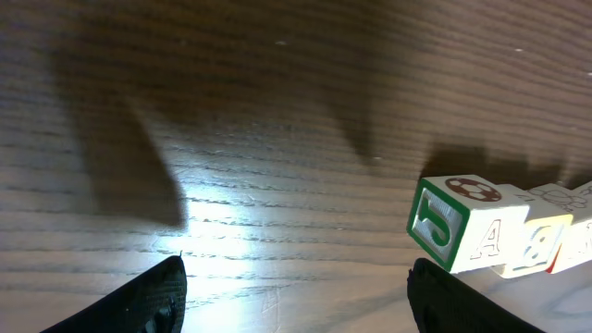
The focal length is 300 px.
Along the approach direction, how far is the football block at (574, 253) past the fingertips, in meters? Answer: 0.031m.
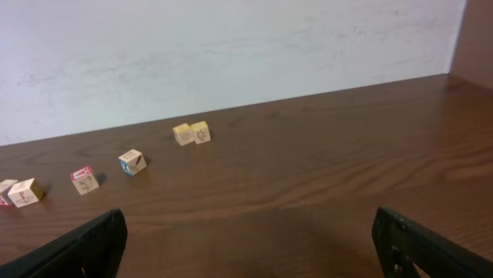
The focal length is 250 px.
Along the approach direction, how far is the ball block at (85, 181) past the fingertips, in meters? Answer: 0.256m.
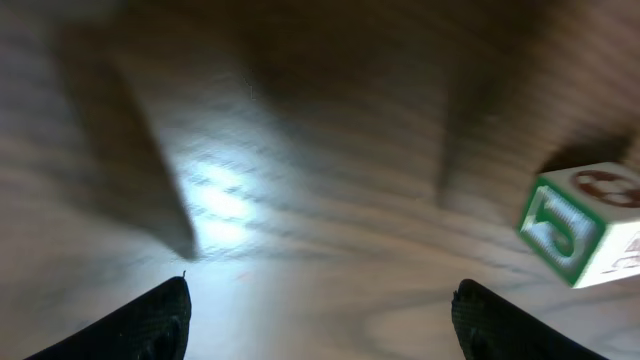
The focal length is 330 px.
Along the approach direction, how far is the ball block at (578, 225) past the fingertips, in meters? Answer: 0.015m.
